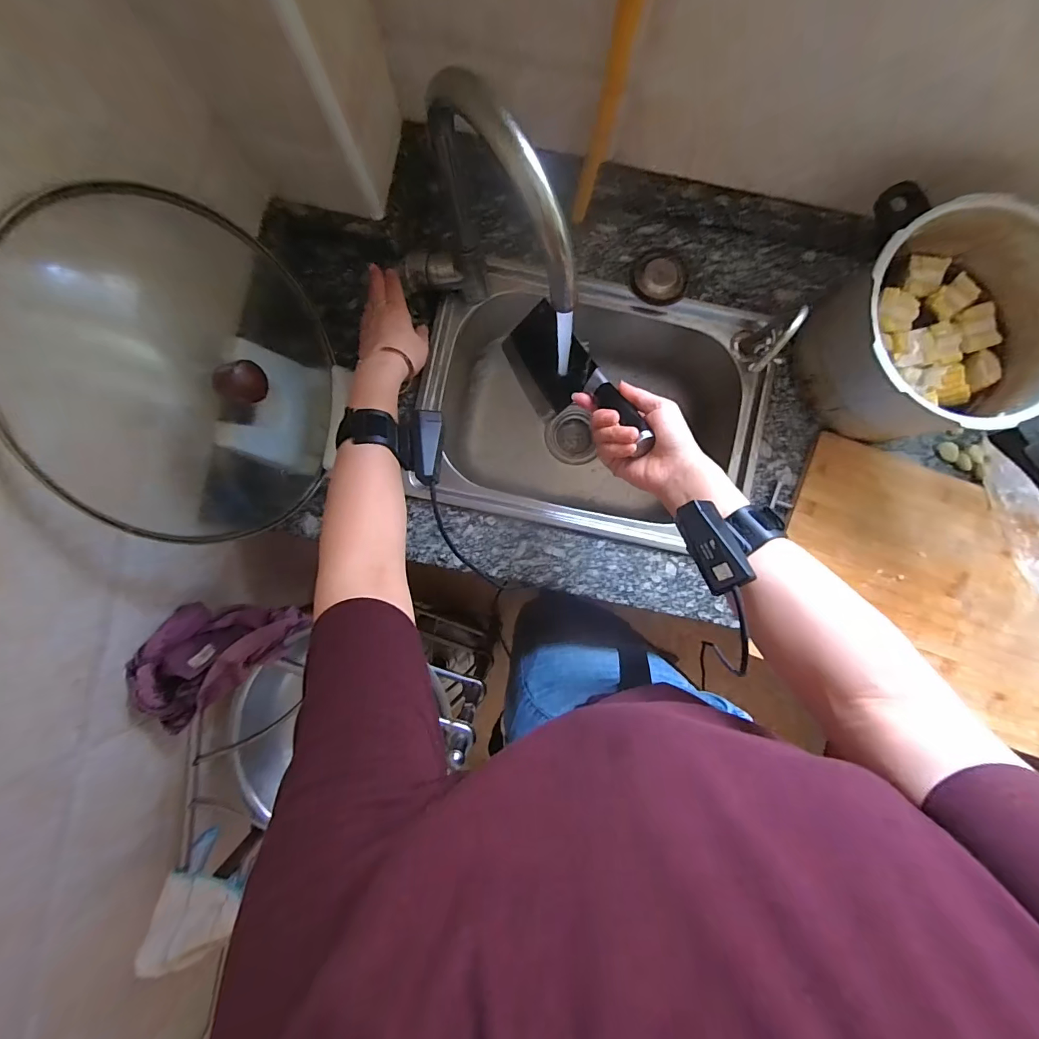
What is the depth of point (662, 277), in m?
0.59
